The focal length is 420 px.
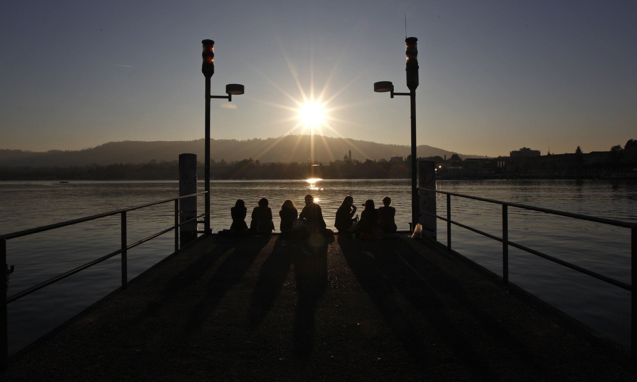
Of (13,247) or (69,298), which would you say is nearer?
(69,298)

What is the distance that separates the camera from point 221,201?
43438 mm

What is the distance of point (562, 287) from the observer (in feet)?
30.3

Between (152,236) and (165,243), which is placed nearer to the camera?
(152,236)

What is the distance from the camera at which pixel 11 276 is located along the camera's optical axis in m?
10.7

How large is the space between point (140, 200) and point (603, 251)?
41.4m

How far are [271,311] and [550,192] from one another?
69.9m

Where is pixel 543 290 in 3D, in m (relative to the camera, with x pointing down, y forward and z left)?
(2.14, 9.02, -4.84)

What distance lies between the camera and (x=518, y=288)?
16.5 feet

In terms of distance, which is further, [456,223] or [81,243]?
[81,243]

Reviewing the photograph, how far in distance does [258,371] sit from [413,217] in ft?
23.6

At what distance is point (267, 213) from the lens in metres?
9.91

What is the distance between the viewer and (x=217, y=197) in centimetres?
5225

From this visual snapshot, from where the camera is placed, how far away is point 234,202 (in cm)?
4066

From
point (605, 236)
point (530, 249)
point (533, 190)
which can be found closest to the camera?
point (530, 249)

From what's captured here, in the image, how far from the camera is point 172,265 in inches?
256

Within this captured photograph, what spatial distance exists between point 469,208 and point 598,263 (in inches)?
903

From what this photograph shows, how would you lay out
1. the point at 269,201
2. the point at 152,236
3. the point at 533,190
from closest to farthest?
the point at 152,236 < the point at 269,201 < the point at 533,190

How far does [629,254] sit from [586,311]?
797 cm

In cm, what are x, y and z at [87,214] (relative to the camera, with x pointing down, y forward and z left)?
(161, 2886, 1590)

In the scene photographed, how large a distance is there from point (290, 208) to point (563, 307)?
18.9 ft

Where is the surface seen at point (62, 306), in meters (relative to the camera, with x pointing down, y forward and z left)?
(2.21, 8.04, 4.90)

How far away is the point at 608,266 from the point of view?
11906mm
